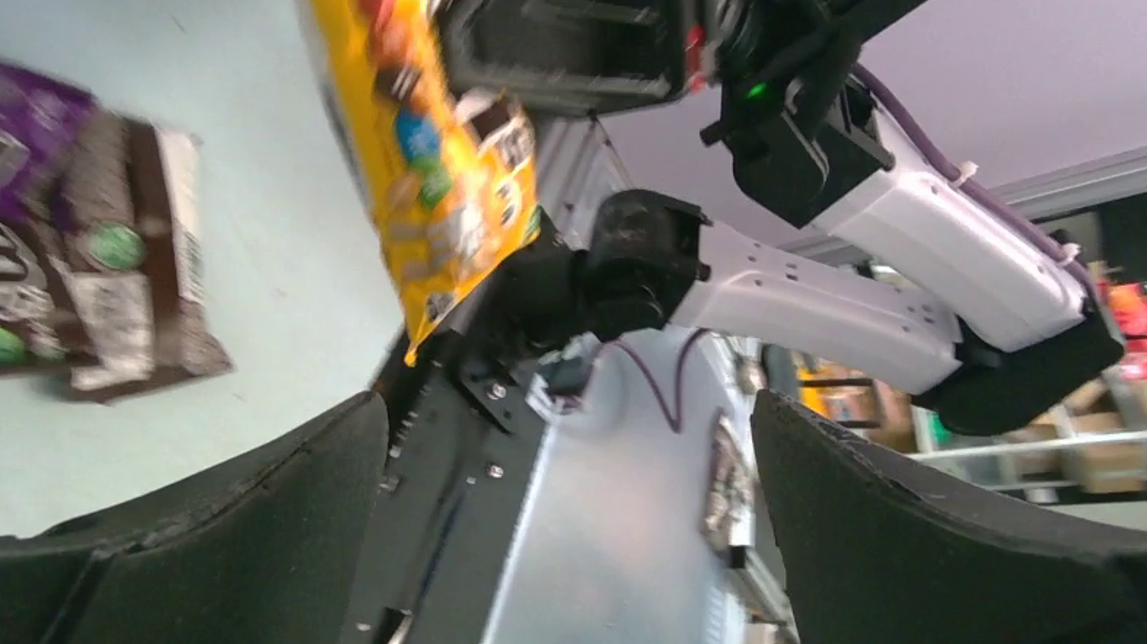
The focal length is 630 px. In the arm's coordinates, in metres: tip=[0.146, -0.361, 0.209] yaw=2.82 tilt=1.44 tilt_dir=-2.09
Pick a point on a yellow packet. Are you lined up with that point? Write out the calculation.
Yellow packet: pixel (440, 150)
Spot straight below the gripper: (146, 493)
Error right in the picture ~ -0.040 m, after correcting for the viewing angle (in raw pixels, the point is right of the landing spot)
Error up in the picture ~ 0.053 m
Picture right, in the arm's axes = (cos(yaw), sin(yaw)) = (cos(2.82), sin(2.82)) = (-0.949, 0.316)
Picture up, in the arm's axes = (-sin(yaw), cos(yaw)) = (-0.316, -0.949)
Move = error right * picture right + error up * picture up = -0.040 * (-0.949, 0.316) + 0.053 * (-0.316, -0.949) = (0.021, -0.063) m
Goal = tip + move = (0.146, -0.361) + (0.021, -0.063) = (0.167, -0.424) m
Length of the move = sqrt(0.021**2 + (-0.063)**2) = 0.066 m
Lined up (within 0.02 m)? 0.066 >= 0.02, so no
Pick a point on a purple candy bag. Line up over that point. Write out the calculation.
Purple candy bag: pixel (19, 111)
Spot straight below the gripper: (146, 493)
Error right in the picture ~ -0.088 m
Error up in the picture ~ 0.112 m
Picture right, in the arm's axes = (cos(yaw), sin(yaw)) = (cos(2.82), sin(2.82)) = (-0.949, 0.316)
Picture up, in the arm's axes = (-sin(yaw), cos(yaw)) = (-0.316, -0.949)
Move = error right * picture right + error up * picture up = -0.088 * (-0.949, 0.316) + 0.112 * (-0.316, -0.949) = (0.048, -0.134) m
Goal = tip + move = (0.146, -0.361) + (0.048, -0.134) = (0.194, -0.495) m
Length of the move = sqrt(0.048**2 + (-0.134)**2) = 0.142 m
Lined up before the move (within 0.02 m)? 0.142 >= 0.02, so no
